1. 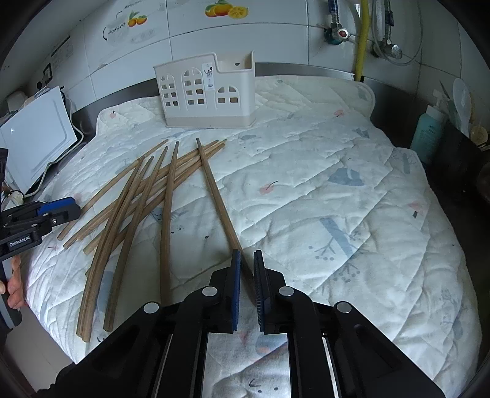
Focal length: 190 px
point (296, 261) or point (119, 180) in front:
point (296, 261)
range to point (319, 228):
6in
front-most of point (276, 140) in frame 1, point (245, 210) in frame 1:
point (245, 210) in frame 1
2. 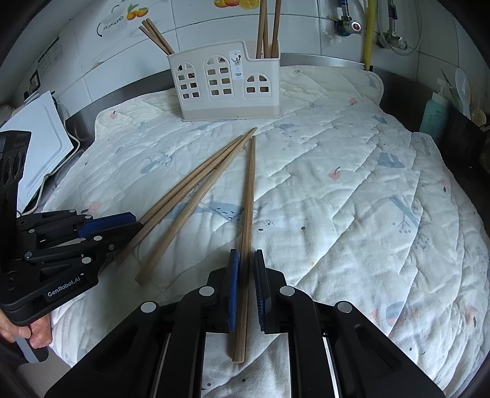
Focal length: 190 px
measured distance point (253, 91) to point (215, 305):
12in
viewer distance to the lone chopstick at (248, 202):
6in
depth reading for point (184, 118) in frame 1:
13in
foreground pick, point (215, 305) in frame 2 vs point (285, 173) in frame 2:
point (215, 305) in frame 2
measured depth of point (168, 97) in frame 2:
14in
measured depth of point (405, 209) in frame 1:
6in
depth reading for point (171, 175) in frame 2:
8in
